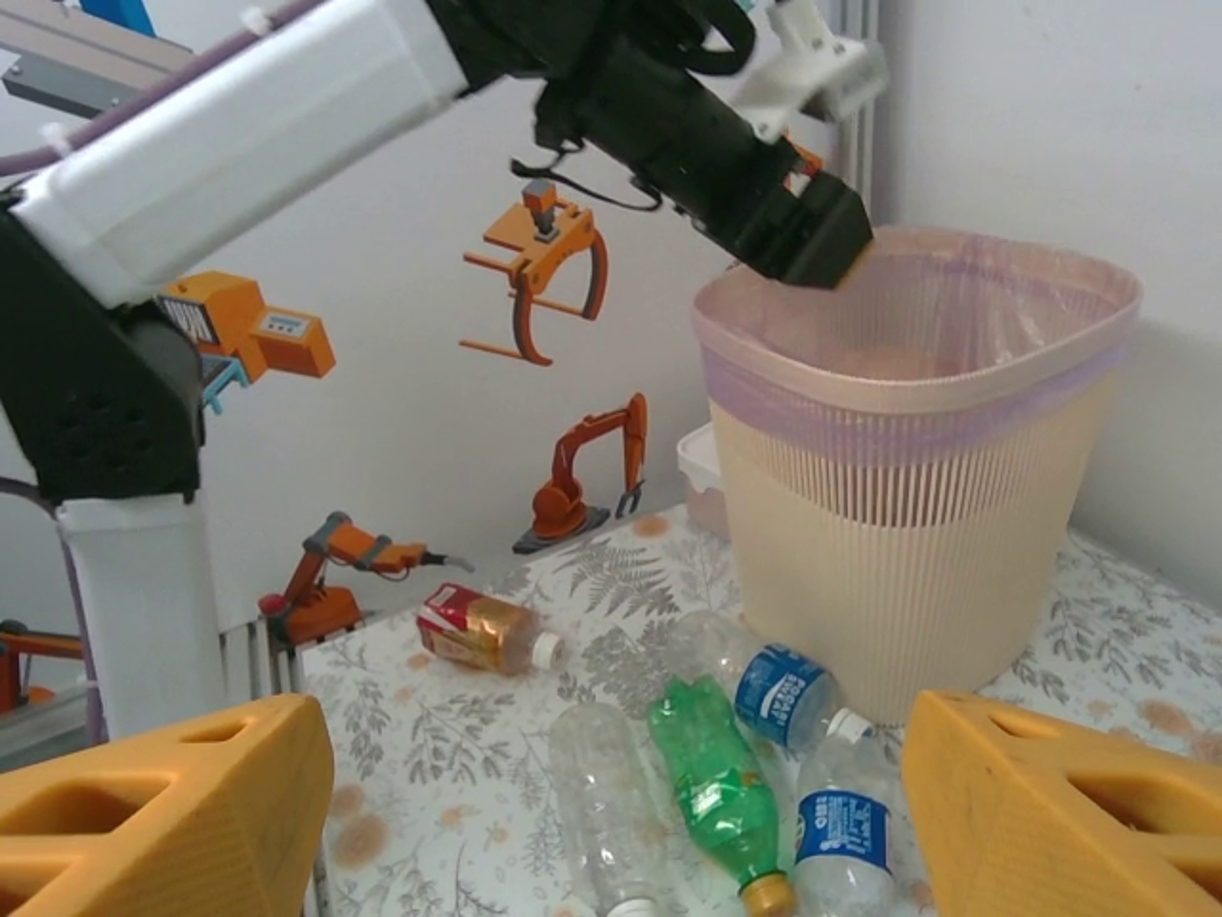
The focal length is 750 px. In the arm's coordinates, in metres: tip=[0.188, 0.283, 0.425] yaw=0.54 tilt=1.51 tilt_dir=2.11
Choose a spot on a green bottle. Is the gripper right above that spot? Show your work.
Green bottle: at (716, 784)
Spot straight below the gripper: below the picture
Offset right in the picture ~ 0.024 m
Offset up in the picture ~ 0.250 m
Picture right, in the arm's axes = (cos(yaw), sin(yaw)) = (cos(0.54), sin(0.54)) = (0.858, 0.514)
Picture up, in the arm's axes = (-sin(yaw), cos(yaw)) = (-0.514, 0.858)
Move = offset right * picture right + offset up * picture up = 0.024 * (0.858, 0.514) + 0.250 * (-0.514, 0.858) = (-0.108, 0.227) m
New position = tip + move = (0.188, 0.283) + (-0.108, 0.227) = (0.080, 0.510) m
Length of the move = sqrt((-0.108)**2 + 0.227**2) = 0.251 m
Lined up (within 0.02 m)? 0.251 >= 0.02, so no
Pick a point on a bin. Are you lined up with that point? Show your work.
Bin: at (917, 497)
Spot straight below the gripper: below the picture
Offset right in the picture ~ 0.155 m
Offset up in the picture ~ 0.297 m
Picture right, in the arm's axes = (cos(yaw), sin(yaw)) = (cos(0.54), sin(0.54)) = (0.858, 0.514)
Picture up, in the arm's axes = (-sin(yaw), cos(yaw)) = (-0.514, 0.858)
Move = offset right * picture right + offset up * picture up = 0.155 * (0.858, 0.514) + 0.297 * (-0.514, 0.858) = (-0.020, 0.334) m
New position = tip + move = (0.188, 0.283) + (-0.020, 0.334) = (0.168, 0.617) m
Length of the move = sqrt((-0.020)**2 + 0.334**2) = 0.335 m
Lined up (within 0.02 m)? 0.335 >= 0.02, so no
